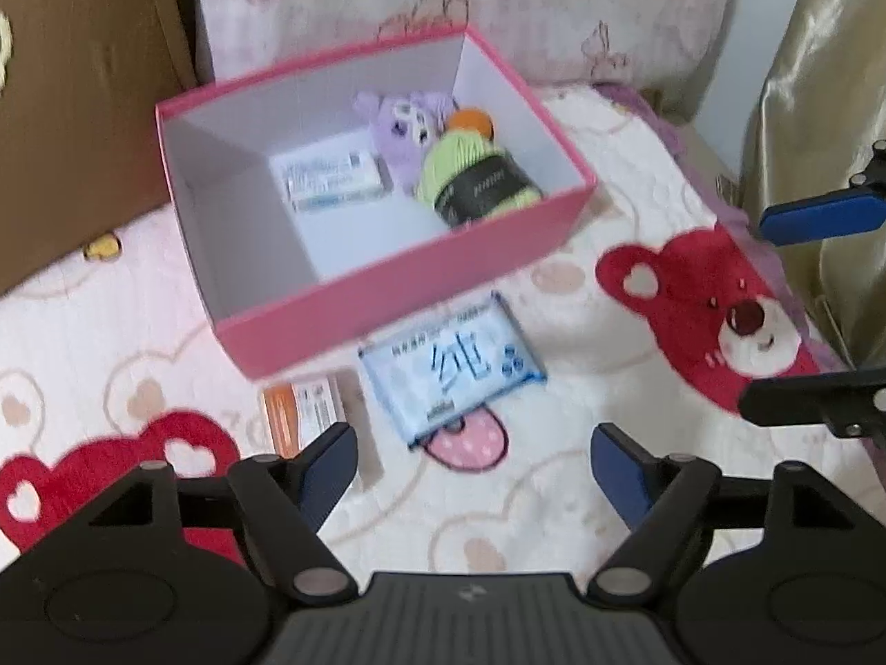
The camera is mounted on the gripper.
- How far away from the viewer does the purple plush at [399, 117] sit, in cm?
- The depth is 44.3 cm.
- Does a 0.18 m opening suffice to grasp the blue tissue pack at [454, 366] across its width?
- Yep.
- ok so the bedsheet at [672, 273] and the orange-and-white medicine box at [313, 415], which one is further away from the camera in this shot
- The bedsheet is the more distant one.
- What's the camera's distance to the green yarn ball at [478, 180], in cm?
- 39.9 cm.
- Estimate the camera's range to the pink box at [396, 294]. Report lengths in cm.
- Around 36.3 cm.
